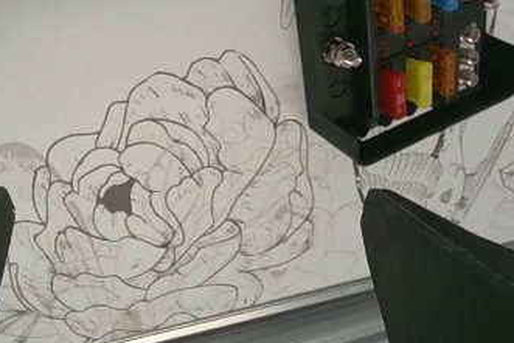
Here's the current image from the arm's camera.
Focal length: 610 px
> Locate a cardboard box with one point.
No cardboard box in view, so I can't say.
> Is the fuse box located at (412, 31) less than 7cm from the gripper's fingertips? True or false?
False.
